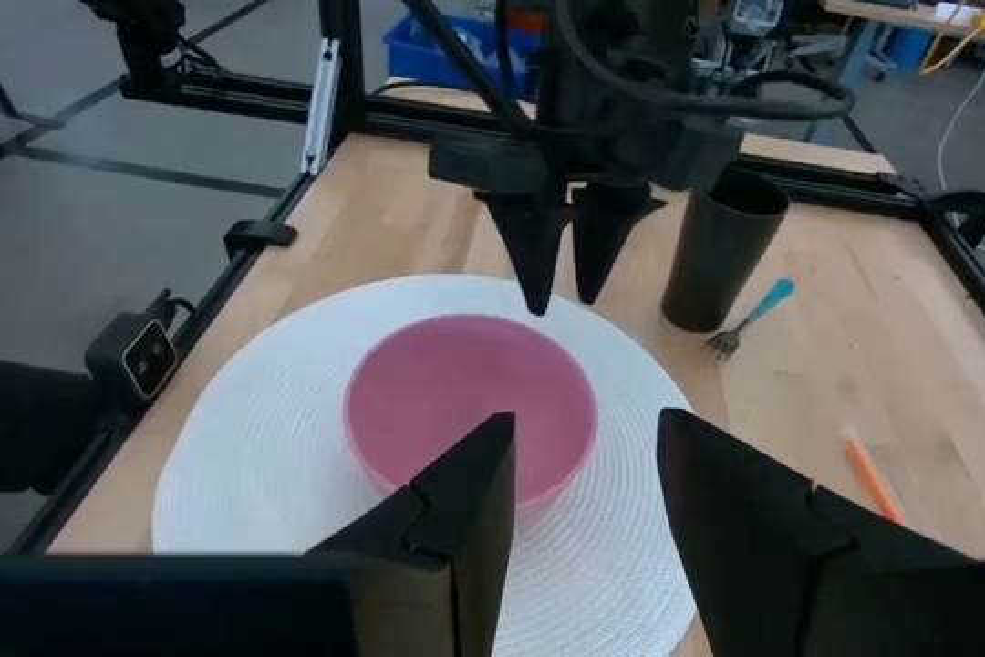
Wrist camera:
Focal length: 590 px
**Question:** How deep is the pink bowl at (462, 367) relative to the fingertips, in the gripper's pointing direction?
(1) 5.4 in
(2) 2.7 in
(3) 10.7 in
**Answer:** 3

**Question:** How much should the hand move in the plane perpendicular to the gripper's axis to point right at the orange stick at (872, 482)?
(1) 9.5 in to the left; 7.8 in down
(2) 9.5 in to the left; 7.8 in up
(3) 9.5 in to the right; 7.8 in down
(4) 9.5 in to the right; 7.8 in up
**Answer:** 3

**Question:** Give me the side offset to the pink bowl at (462, 367), measured from the fingertips.
(1) 2.2 in to the left
(2) 2.2 in to the right
**Answer:** 1

**Question:** Which way must you shift to be aligned with the black cup at (734, 216): left or right?
(1) left
(2) right
**Answer:** 2

